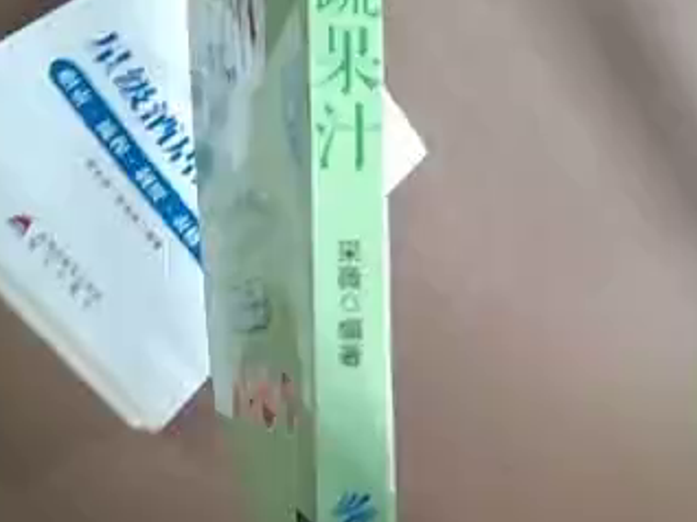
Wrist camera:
Judging from the image, how far is the colourful book at pixel <332, 150> from pixel <349, 69>? (Unit: centimeters)
Approximately 1.2 centimetres.
How far would I have to move to get from pixel <448, 281> to pixel <283, 82> in a straight line? (Unit: centimeters)
That's roughly 45.1 centimetres.
Distance, pixel <544, 474> to pixel <397, 130>? (Unit: centimeters)
They're about 27.8 centimetres apart.
what is distance of the colourful book at pixel <332, 150> to the camera
(Unit: centimeters)
Depth: 12.6 centimetres.
